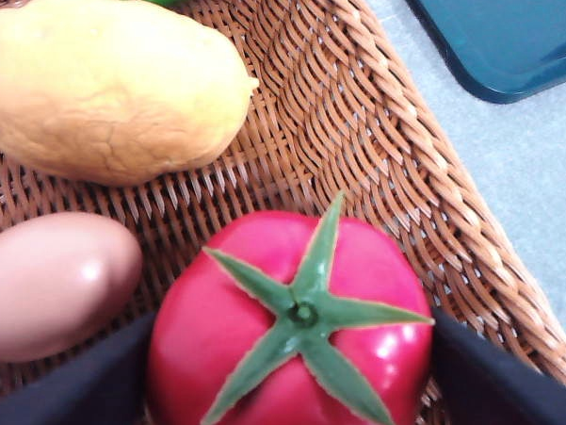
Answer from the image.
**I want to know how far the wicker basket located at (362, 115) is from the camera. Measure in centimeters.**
15.9 cm.

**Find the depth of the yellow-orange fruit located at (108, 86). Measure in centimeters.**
13.5 cm.

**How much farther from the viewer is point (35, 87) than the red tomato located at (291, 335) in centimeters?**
4.2 cm.

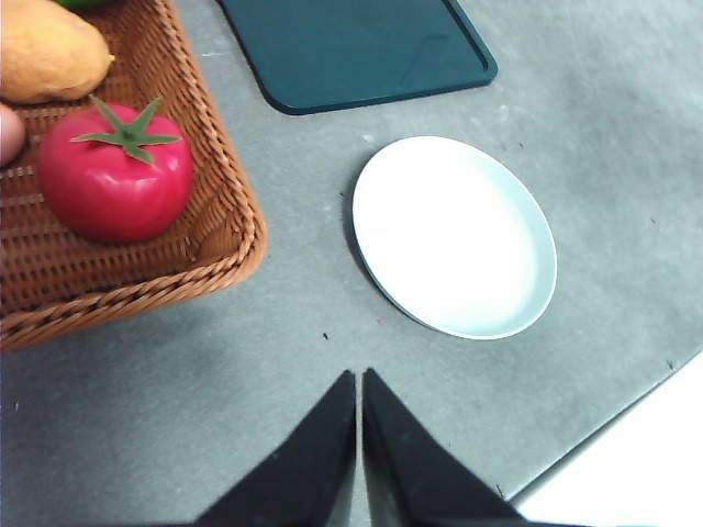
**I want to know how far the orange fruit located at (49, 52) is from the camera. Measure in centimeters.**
29.9 cm.

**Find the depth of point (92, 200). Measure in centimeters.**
26.0 cm.

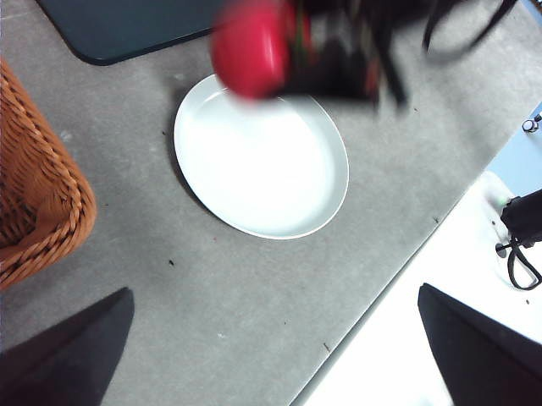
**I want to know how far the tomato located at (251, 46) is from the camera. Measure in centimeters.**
21.1 cm.

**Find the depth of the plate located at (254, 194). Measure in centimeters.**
37.5 cm.

